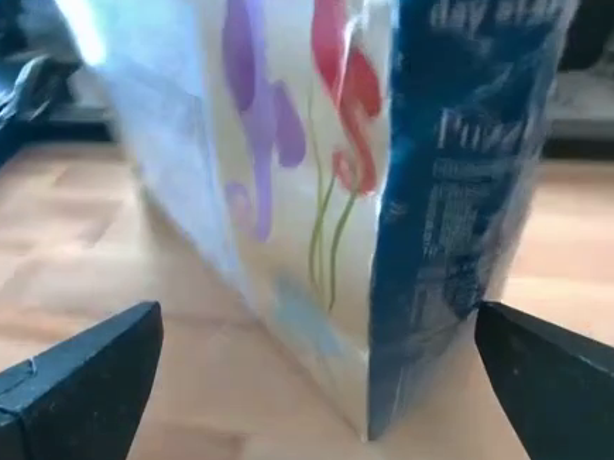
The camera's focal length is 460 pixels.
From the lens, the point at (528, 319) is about 10 centimetres away.
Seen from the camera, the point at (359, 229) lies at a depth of 8 centimetres.
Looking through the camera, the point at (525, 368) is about 9 centimetres away.
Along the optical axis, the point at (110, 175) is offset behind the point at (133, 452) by 13 centimetres.
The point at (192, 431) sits 16 centimetres from the camera.
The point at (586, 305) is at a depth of 20 centimetres.
